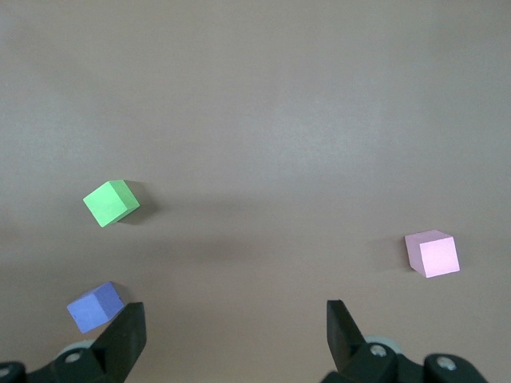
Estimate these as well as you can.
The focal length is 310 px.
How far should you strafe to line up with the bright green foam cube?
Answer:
24 cm to the left
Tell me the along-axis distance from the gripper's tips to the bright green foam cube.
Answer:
about 37 cm
